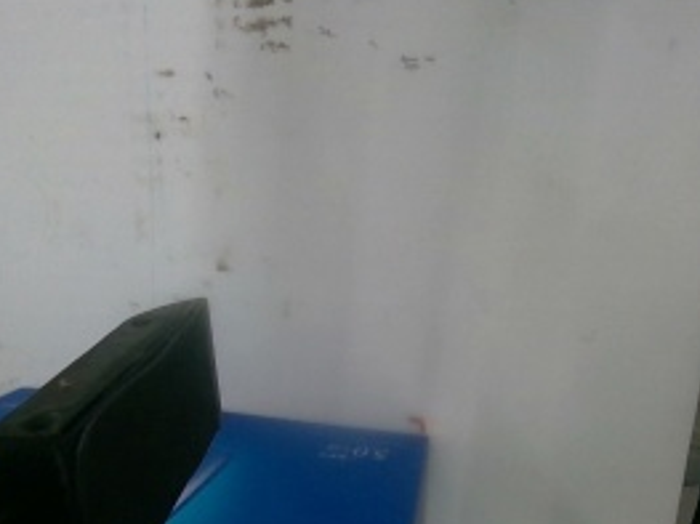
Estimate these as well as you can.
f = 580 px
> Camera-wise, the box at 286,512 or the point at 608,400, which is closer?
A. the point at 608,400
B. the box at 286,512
B. the box at 286,512
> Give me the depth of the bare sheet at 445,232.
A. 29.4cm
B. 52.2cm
A. 29.4cm
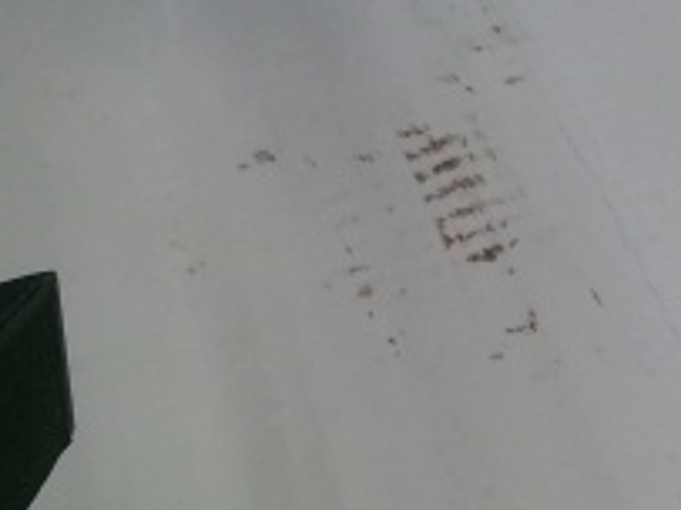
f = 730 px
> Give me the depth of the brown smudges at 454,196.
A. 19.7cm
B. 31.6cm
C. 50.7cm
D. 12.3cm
B. 31.6cm
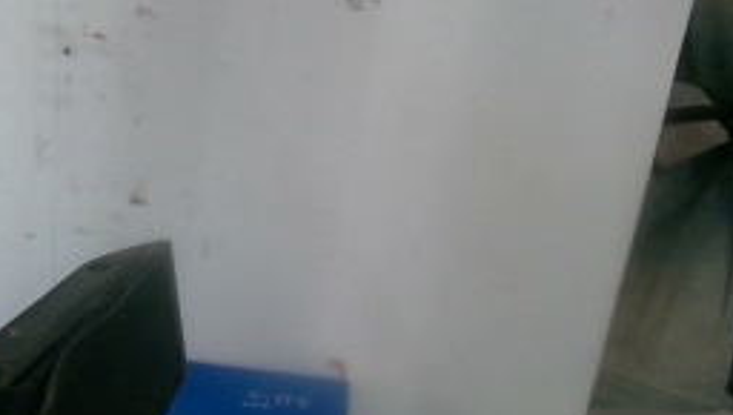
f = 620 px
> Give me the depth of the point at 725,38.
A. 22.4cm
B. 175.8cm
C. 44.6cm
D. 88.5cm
C. 44.6cm
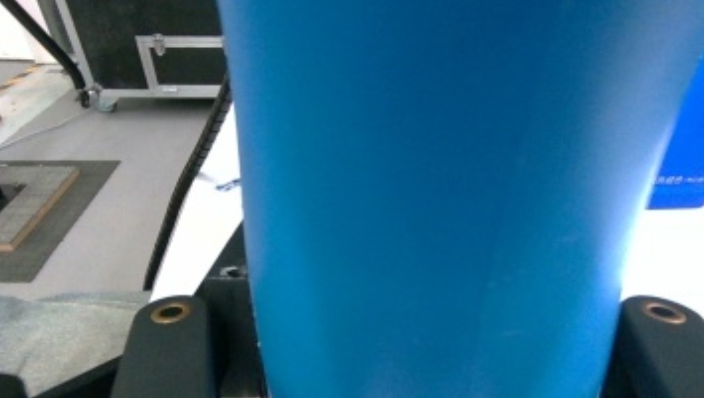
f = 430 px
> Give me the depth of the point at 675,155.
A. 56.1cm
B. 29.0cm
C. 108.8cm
B. 29.0cm
